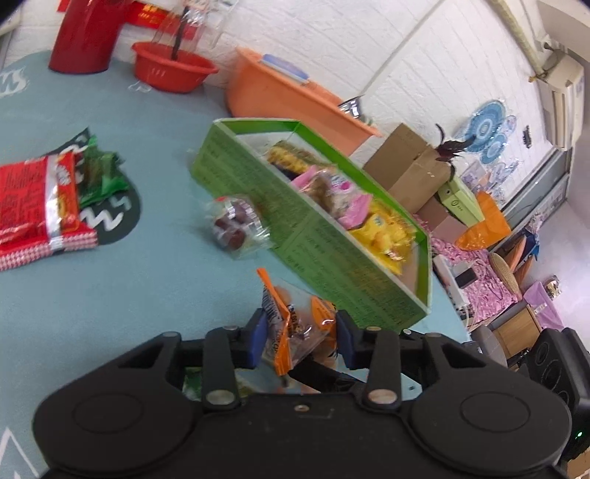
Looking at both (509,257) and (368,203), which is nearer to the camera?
(368,203)

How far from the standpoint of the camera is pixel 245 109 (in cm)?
41.6

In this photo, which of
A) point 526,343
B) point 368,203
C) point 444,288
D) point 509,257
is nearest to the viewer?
point 368,203

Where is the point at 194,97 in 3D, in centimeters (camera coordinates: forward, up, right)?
(42.5, 29.0, -20.2)

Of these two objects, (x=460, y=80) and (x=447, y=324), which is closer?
(x=447, y=324)

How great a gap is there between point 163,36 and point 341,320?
0.574 m

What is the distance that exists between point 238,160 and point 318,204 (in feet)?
0.279

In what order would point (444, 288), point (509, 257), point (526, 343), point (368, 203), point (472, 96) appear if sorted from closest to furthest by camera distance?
1. point (368, 203)
2. point (444, 288)
3. point (472, 96)
4. point (526, 343)
5. point (509, 257)

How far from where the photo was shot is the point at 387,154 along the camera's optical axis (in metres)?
0.858

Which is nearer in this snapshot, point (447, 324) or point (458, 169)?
point (447, 324)

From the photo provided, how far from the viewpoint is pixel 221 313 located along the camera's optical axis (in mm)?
192

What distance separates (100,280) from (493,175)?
1.806 m

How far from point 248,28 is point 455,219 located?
3.193 feet

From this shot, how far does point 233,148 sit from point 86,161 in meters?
0.137

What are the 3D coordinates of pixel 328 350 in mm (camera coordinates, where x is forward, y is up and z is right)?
(144, -53, 14)

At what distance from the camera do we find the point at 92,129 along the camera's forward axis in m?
0.224

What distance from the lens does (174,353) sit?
0.260ft

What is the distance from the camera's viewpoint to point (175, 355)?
0.263ft

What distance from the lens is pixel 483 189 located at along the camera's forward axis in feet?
4.578

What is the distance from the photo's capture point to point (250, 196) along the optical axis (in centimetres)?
25.2

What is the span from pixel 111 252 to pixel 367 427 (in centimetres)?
19.4

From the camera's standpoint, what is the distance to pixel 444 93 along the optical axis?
76.0cm

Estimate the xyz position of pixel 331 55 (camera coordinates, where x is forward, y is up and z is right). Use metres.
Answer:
(0.567, 0.504, 0.075)
